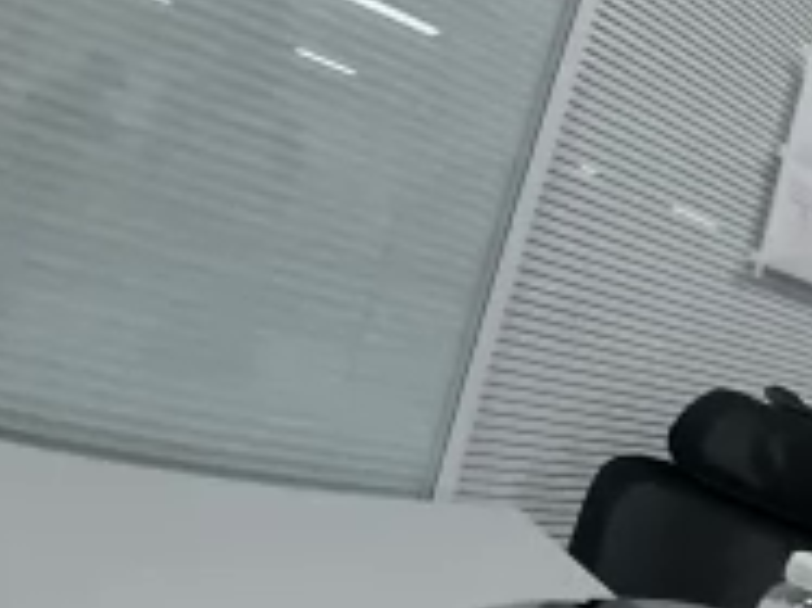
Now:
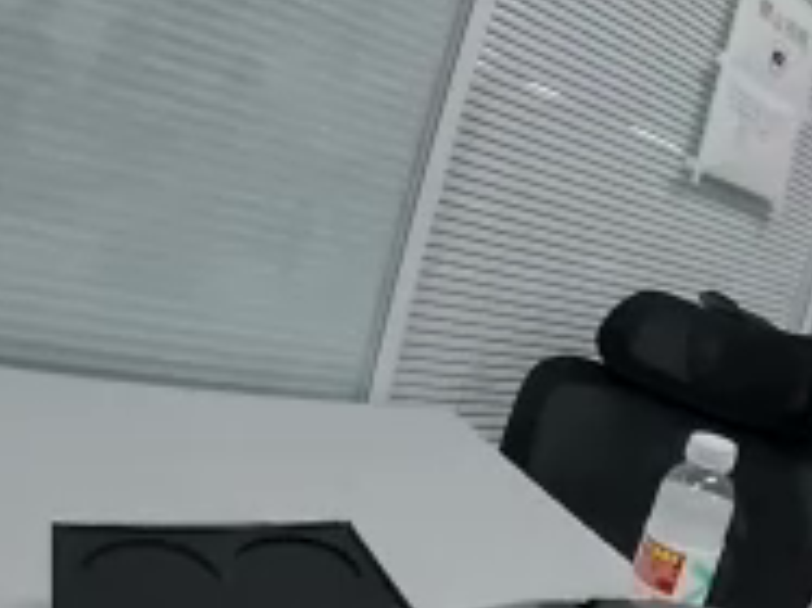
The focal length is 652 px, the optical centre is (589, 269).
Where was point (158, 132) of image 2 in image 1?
[228, 220]
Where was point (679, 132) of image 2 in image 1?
[742, 225]
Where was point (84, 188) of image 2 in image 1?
[150, 274]
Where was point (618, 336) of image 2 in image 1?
[690, 437]
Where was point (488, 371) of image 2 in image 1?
[555, 468]
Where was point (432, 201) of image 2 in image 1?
[498, 296]
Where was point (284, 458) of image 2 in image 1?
[350, 561]
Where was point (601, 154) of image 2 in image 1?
[664, 247]
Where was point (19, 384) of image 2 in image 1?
[76, 471]
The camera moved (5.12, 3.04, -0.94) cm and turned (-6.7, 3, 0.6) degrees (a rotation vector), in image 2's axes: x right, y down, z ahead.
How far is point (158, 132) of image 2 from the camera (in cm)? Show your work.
Match in image 1: (228, 220)
Lens distortion: too large to triangulate
Depth ≈ 73.3 cm
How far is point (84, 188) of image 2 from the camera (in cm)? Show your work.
Match in image 1: (150, 274)
Lens distortion: too large to triangulate
Depth ≈ 69.0 cm
